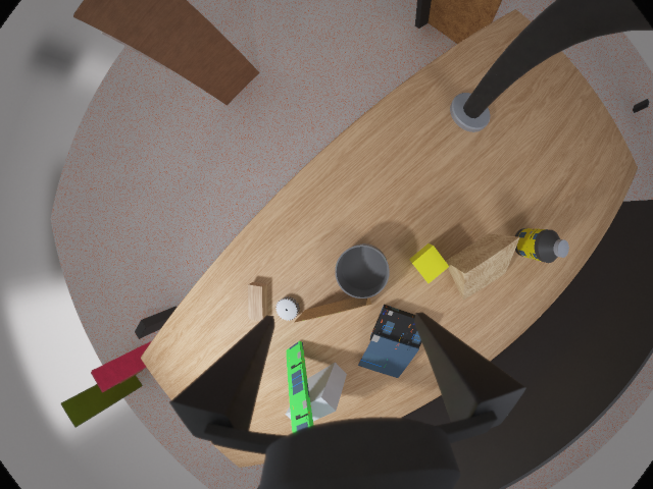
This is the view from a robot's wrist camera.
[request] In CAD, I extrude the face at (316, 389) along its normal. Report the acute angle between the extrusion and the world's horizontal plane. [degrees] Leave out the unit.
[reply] 0
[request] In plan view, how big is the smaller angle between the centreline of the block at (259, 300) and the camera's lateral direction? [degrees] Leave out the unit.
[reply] 87
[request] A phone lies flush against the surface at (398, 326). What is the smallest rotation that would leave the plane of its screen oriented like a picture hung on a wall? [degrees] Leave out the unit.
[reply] 90
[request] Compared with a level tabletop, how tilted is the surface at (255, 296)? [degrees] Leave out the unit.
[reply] 0
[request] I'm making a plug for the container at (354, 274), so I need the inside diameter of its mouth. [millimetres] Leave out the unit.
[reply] 95
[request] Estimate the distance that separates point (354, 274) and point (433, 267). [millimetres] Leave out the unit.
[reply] 160
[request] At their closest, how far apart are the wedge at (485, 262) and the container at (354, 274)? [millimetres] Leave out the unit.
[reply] 118
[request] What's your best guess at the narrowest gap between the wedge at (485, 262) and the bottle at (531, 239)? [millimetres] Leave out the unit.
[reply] 44
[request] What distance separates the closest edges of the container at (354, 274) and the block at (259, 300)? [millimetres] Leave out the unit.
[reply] 173
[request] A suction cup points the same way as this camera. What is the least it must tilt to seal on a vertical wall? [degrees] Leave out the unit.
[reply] 76
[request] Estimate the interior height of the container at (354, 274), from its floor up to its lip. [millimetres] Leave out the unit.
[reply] 48
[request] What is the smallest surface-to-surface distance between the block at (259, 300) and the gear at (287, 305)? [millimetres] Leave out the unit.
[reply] 29
